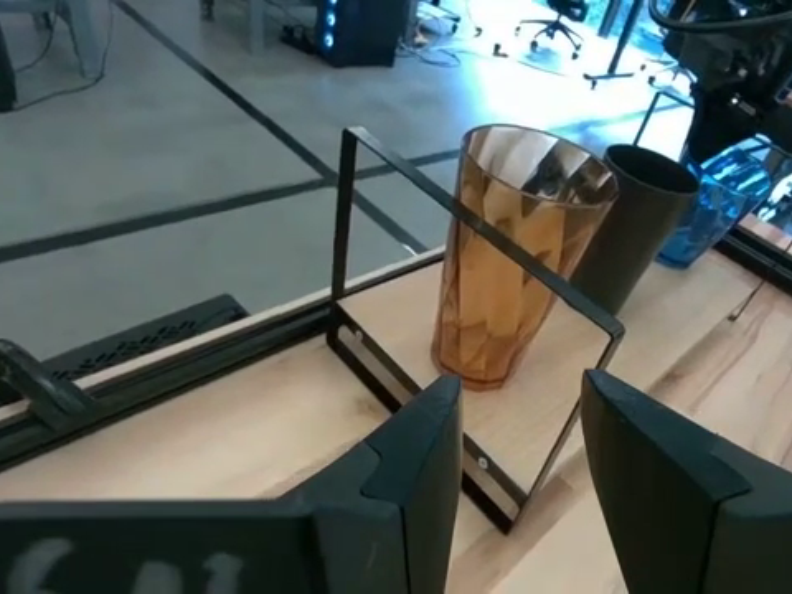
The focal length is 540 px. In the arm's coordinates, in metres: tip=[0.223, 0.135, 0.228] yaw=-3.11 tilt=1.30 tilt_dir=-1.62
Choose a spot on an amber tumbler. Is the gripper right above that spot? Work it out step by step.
Amber tumbler: at (540, 165)
Spot straight below the gripper: below the image
Offset right in the image ≈ 0.045 m
Offset up in the image ≈ 0.238 m
Image right, in the arm's axes = (cos(yaw), sin(yaw)) = (cos(-3.11), sin(-3.11)) = (-1.000, -0.032)
Image up, in the arm's axes = (-sin(yaw), cos(yaw)) = (0.032, -1.000)
Move = offset right × image right + offset up × image up = 0.045 × (-1.000, -0.032) + 0.238 × (0.032, -1.000) = (-0.037, -0.239) m
New position = tip + move = (0.223, 0.135) + (-0.037, -0.239) = (0.186, -0.104) m
Distance to move = √((-0.037)² + (-0.239)²) = 0.242 m
Lined up (within 0.02 m)? 0.242 ≥ 0.02, so no
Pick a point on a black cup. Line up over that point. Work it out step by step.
Black cup: at (627, 258)
Spot straight below the gripper: below the image
Offset right in the image ≈ 0.149 m
Offset up in the image ≈ 0.287 m
Image right, in the arm's axes = (cos(yaw), sin(yaw)) = (cos(-3.11), sin(-3.11)) = (-1.000, -0.032)
Image up, in the arm's axes = (-sin(yaw), cos(yaw)) = (0.032, -1.000)
Move = offset right × image right + offset up × image up = 0.149 × (-1.000, -0.032) + 0.287 × (0.032, -1.000) = (-0.140, -0.292) m
New position = tip + move = (0.223, 0.135) + (-0.140, -0.292) = (0.083, -0.157) m
Distance to move = √((-0.140)² + (-0.292)²) = 0.324 m
Lined up before moving (within 0.02 m)? 0.324 ≥ 0.02, so no
